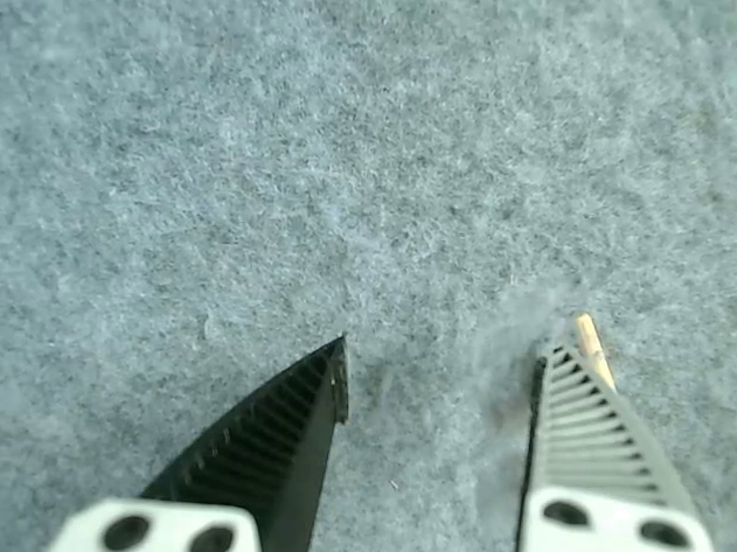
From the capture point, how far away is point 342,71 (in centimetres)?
13.8

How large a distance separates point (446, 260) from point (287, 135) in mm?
55

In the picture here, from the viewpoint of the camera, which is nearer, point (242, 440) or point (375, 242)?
point (242, 440)

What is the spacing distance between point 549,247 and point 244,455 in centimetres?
10.0

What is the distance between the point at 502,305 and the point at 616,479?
0.241 feet

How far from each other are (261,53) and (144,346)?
87 mm

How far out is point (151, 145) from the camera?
14.1 cm

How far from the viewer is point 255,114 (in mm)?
140

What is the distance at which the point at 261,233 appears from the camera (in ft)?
0.479

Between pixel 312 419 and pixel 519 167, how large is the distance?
88 millimetres

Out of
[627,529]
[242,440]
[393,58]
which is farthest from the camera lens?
[393,58]

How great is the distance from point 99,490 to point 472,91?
0.519 feet

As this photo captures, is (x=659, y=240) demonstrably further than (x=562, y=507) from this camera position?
Yes

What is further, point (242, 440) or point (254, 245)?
point (254, 245)

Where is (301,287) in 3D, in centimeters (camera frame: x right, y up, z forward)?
(-1.9, -0.3, 14.9)

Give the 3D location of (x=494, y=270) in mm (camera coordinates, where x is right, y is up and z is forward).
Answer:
(36, 2, 149)

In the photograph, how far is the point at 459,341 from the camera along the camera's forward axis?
15.3 centimetres

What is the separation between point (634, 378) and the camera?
0.157 metres

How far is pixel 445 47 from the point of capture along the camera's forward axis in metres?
0.138

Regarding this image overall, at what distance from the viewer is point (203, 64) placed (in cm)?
13.7

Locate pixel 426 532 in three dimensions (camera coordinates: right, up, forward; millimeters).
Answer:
(18, -81, 166)

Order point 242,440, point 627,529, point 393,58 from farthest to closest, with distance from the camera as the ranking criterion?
1. point 393,58
2. point 242,440
3. point 627,529

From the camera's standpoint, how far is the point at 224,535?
0.238 feet
